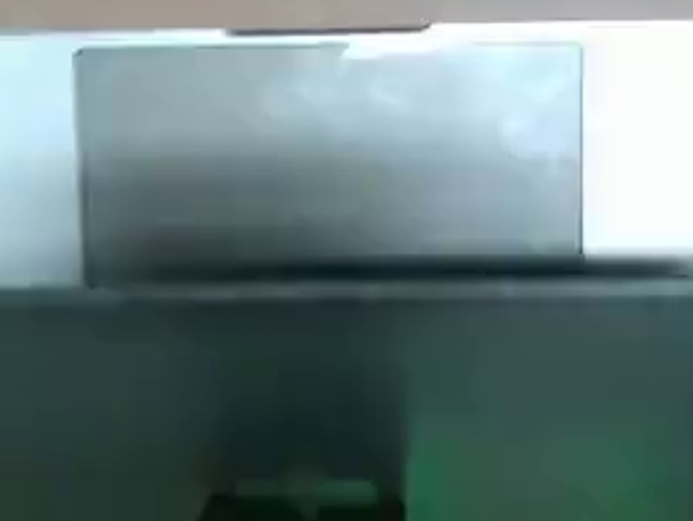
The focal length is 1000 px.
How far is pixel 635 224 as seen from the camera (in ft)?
0.88

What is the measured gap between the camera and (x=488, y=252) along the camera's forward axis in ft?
0.88

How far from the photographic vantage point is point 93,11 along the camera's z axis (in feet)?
0.89

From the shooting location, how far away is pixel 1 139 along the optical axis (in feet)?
0.89

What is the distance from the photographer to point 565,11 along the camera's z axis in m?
0.27

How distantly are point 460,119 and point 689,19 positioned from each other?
68 mm

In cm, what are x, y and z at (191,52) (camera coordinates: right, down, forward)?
(-4.1, -5.6, 26.6)

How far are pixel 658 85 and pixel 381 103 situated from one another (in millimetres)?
74

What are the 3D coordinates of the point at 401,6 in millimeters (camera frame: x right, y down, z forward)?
(15, -69, 268)

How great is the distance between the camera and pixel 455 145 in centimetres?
26.6

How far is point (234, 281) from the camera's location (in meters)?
0.27

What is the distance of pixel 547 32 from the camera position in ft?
0.86

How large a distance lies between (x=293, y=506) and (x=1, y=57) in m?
0.18

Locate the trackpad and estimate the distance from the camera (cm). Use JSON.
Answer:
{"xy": [332, 142], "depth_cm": 26.7}

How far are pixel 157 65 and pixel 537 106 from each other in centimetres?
10.2
